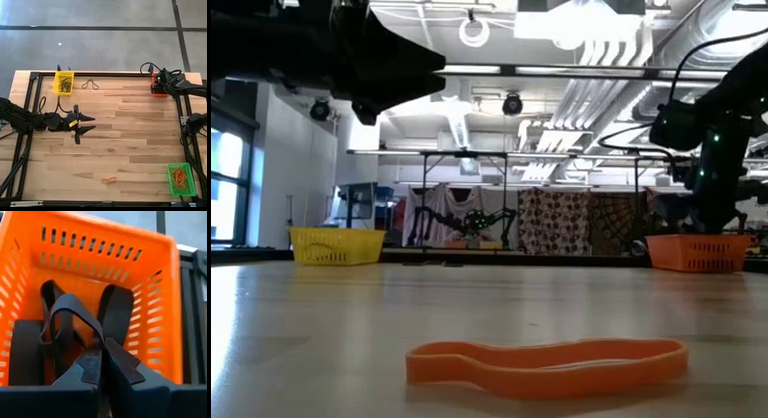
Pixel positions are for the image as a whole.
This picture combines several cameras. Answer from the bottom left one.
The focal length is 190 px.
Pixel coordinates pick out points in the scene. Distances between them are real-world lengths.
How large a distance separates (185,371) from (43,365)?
112 millimetres

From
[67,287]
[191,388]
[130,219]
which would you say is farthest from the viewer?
[130,219]

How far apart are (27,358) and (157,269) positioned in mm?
111

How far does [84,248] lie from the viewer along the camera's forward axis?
13.7 cm

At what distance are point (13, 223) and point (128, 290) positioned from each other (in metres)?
0.093

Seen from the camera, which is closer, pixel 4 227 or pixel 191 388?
pixel 191 388

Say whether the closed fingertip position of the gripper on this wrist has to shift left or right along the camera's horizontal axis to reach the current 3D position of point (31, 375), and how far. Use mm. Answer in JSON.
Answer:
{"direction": "left", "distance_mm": 47}

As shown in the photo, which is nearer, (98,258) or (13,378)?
(13,378)

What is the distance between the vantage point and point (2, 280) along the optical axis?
0.103m

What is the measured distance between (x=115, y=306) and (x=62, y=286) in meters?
0.050

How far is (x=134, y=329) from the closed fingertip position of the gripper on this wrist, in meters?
0.047

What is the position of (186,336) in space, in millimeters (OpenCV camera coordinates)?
(69, 18, 162)

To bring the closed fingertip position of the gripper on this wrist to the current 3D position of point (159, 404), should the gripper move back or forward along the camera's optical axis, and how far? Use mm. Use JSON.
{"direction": "back", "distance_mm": 68}

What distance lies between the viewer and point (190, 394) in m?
0.036

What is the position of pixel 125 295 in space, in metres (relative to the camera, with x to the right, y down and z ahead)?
(0.017, -0.015, 0.148)

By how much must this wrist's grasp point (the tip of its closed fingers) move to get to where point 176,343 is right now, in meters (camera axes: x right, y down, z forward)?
(0.042, -0.002, 0.003)

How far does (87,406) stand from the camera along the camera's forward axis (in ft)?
0.114

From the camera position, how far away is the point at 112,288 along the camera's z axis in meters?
0.148

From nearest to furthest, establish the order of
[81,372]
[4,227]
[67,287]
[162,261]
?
[81,372], [4,227], [162,261], [67,287]

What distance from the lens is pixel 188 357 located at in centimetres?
15.7

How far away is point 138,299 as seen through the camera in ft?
0.511

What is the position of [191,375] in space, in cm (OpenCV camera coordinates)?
(6.9, 4.8, 15.2)

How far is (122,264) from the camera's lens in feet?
0.495

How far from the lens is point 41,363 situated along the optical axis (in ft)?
0.394

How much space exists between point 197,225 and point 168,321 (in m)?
1.710

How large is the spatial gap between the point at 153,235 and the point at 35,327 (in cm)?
10.3
